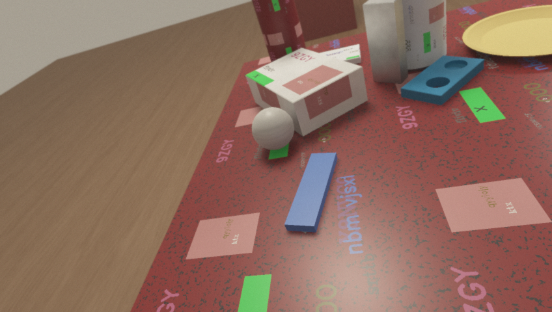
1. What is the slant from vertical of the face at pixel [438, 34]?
0 degrees
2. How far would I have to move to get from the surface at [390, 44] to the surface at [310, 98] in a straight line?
10.7 centimeters
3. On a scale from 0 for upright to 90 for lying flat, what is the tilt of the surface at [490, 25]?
62 degrees
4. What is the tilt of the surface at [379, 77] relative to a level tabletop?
90 degrees
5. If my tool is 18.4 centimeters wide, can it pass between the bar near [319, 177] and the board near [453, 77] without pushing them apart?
no
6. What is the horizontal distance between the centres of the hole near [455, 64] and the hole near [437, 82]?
3.9 centimeters
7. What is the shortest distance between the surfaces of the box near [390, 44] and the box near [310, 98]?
3.2 centimeters
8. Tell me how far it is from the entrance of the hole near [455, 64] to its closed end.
0.4 centimeters
